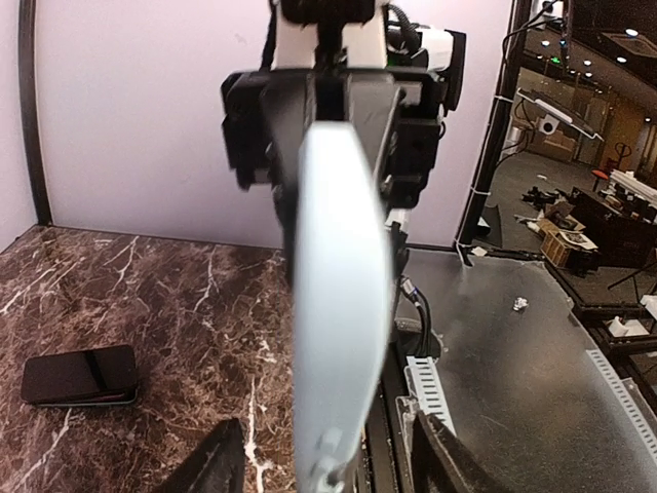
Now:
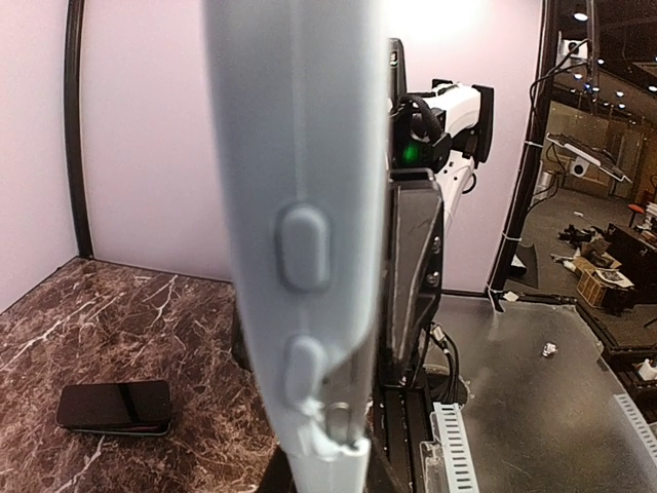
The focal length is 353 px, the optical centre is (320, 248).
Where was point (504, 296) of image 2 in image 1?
[472, 251]
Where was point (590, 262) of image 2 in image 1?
[554, 224]
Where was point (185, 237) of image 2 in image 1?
[145, 197]
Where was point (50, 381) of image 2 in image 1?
[13, 356]
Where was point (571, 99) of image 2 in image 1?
[537, 65]
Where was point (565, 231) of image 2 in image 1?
[528, 193]
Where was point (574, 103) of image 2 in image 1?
[540, 69]
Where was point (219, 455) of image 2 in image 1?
[189, 420]
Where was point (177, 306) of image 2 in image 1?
[139, 268]
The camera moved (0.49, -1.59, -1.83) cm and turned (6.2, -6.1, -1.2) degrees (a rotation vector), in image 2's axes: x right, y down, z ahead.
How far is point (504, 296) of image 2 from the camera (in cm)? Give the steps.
Same point in image 1: (472, 251)
Lens distortion: too large to triangulate
Depth by eye ~ 74.2 cm
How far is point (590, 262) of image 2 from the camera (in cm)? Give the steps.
Same point in image 1: (554, 224)
Lens distortion: too large to triangulate
Depth by eye ~ 261.1 cm
